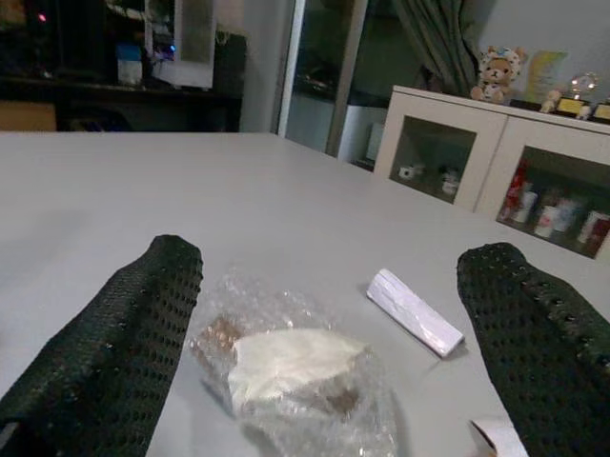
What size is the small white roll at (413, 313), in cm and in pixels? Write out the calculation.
Physical size ≈ 9.5 cm
Endpoints: (373, 279), (453, 348)
Size in pixels = √((453 - 373)² + (348 - 279)²) = 106 px
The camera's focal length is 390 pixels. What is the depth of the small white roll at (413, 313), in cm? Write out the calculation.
Depth = focal length · physical size / size in pixels = 390 · 9.5 / 106 = 35.0 cm
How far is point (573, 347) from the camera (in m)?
0.062
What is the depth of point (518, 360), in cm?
7.7
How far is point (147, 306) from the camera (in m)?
0.068
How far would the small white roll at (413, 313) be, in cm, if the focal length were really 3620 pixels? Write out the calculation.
Depth = focal length · physical size / size in pixels = 3620 · 9.5 / 106 = 324.4 cm
